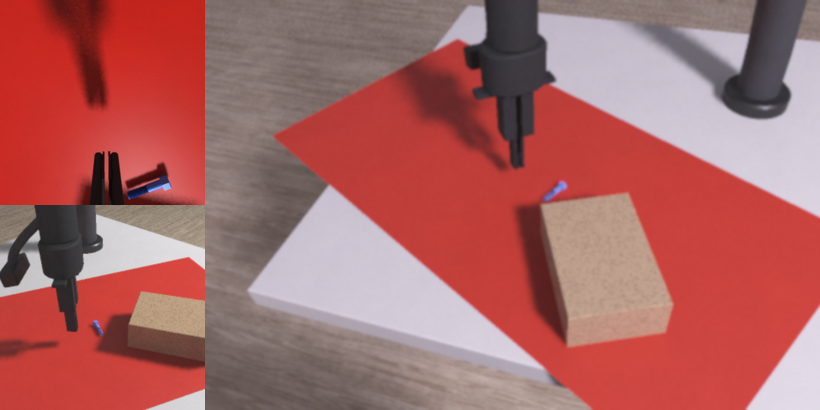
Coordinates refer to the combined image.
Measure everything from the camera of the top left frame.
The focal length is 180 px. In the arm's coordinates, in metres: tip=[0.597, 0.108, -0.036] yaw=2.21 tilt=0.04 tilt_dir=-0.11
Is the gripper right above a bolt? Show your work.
Bolt: at (150, 187)
Spot straight below the gripper: (107, 139)
Gap right in the picture ≈ 0.033 m
Gap up in the picture ≈ -0.037 m
Picture right, in the arm's axes = (cos(yaw), sin(yaw)) = (cos(2.21), sin(2.21)) = (-0.597, 0.803)
Picture up, in the arm's axes = (-sin(yaw), cos(yaw)) = (-0.803, -0.597)
Move = gap right * picture right + gap up * picture up = 0.033 * (-0.597, 0.803) + (-0.037) * (-0.803, -0.597) = (0.010, 0.049) m
Goal = tip + move = (0.597, 0.108) + (0.010, 0.049) = (0.607, 0.157) m
Distance to move = sqrt(0.010^2 + 0.049^2) = 0.050 m
Lined up (within 0.02 m)? 0.050 >= 0.02, so no
